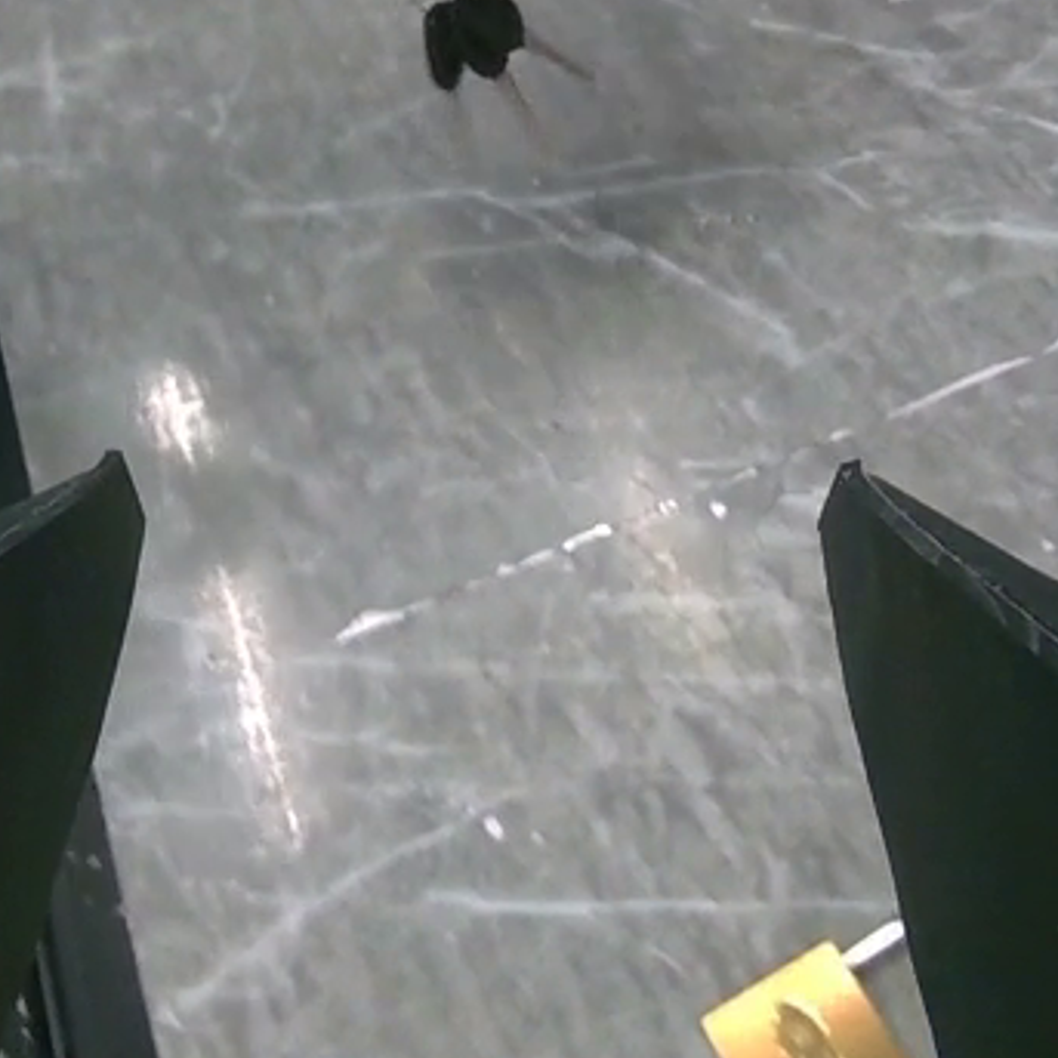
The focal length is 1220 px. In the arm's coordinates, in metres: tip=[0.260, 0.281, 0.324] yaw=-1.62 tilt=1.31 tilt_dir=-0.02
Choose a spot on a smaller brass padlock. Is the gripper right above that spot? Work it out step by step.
Smaller brass padlock: pixel (800, 1034)
Spot straight below the gripper: (607, 774)
Gap right in the image ≈ 0.060 m
Gap up in the image ≈ -0.080 m
Image right, in the arm's axes = (cos(yaw), sin(yaw)) = (cos(-1.62), sin(-1.62)) = (-0.049, -0.999)
Image up, in the arm's axes = (-sin(yaw), cos(yaw)) = (0.999, -0.049)
Move = gap right × image right + gap up × image up = 0.060 × (-0.049, -0.999) + (-0.080) × (0.999, -0.049) = (-0.083, -0.056) m
Target = tip + move = (0.260, 0.281) + (-0.083, -0.056) = (0.177, 0.225) m
Length of the move = √((-0.083)² + (-0.056)²) = 0.100 m
Lined up (within 0.02 m)? 0.100 ≥ 0.02, so no
